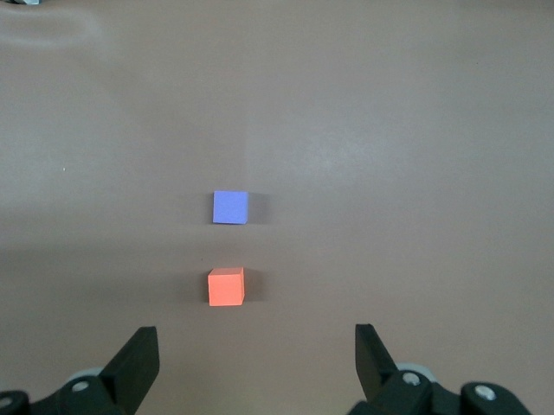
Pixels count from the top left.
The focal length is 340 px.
Input: In the image, is the orange block at pixel column 226, row 281 down or up with respect to the sky-blue block at pixel column 229, row 203?
Output: down
Input: Would the gripper, opening to 11 centimeters, be wide enough for the sky-blue block at pixel column 229, row 203?
Output: yep
